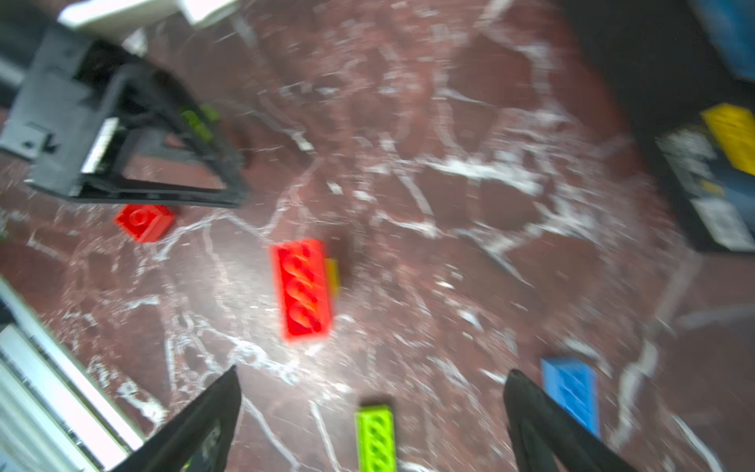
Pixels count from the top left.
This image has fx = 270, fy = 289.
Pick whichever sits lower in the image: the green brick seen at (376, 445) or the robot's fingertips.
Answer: the green brick seen at (376, 445)
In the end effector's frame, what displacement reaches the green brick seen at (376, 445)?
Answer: right: 0.3 centimetres, down: 19.2 centimetres, forward: 7.8 centimetres
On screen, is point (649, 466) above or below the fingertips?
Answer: below
